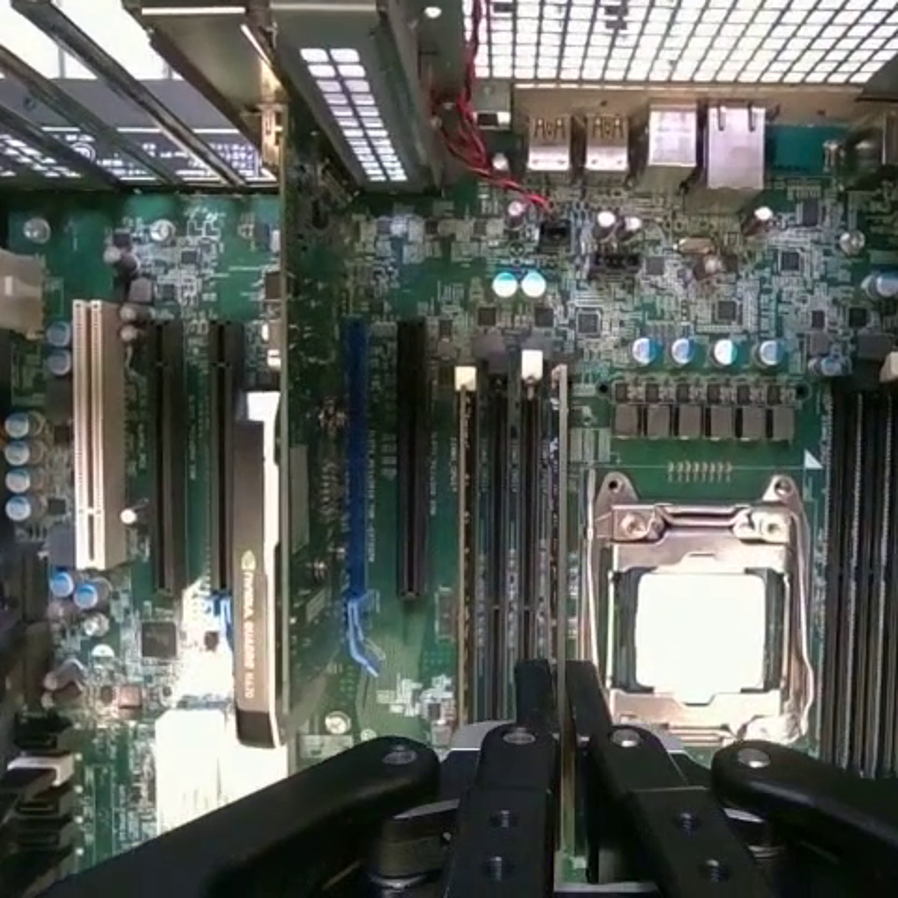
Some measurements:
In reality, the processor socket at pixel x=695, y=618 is 75 millimeters wide.
